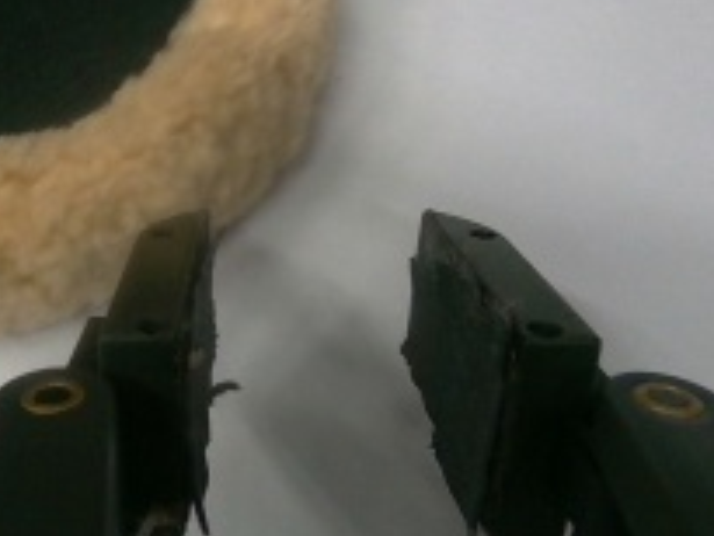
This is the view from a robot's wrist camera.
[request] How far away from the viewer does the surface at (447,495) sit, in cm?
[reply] 11.6 cm.
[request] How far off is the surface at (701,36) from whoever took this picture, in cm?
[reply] 15.1 cm.
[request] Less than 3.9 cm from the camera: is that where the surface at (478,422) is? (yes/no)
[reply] No.
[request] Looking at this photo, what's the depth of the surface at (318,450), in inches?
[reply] 4.6 in.
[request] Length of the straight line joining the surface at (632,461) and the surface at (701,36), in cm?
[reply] 11.1 cm.
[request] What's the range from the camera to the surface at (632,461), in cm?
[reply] 6.6 cm.
